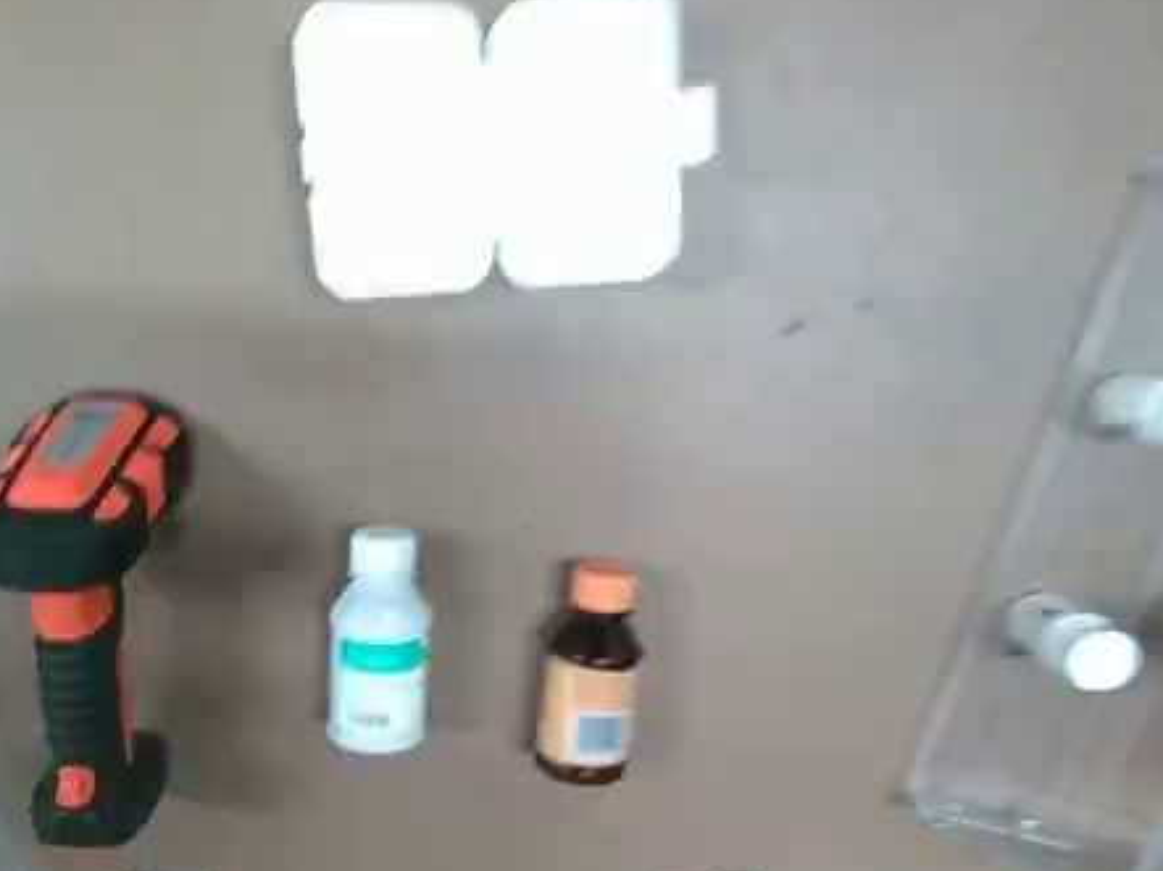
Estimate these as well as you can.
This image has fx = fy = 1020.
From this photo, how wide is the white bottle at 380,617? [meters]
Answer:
0.042
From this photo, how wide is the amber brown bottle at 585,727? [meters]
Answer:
0.040
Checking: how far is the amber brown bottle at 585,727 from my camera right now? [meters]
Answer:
0.459
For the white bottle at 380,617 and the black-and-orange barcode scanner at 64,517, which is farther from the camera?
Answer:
white bottle
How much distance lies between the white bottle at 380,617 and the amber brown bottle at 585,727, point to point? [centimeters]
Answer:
10.4
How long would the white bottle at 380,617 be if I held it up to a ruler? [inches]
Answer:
4.0
